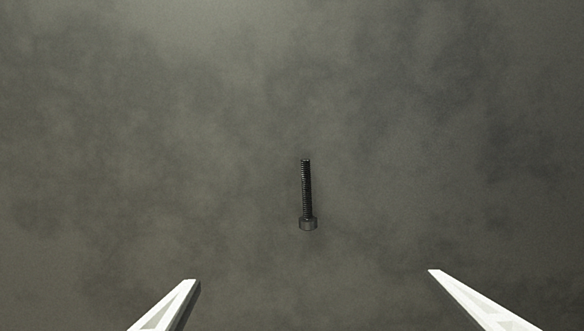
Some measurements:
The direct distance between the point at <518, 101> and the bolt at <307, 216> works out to 0.185 m.
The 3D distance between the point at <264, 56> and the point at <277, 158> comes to 0.077 m.
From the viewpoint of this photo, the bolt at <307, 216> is 0.212 m away.
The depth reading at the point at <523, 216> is 0.222 m.
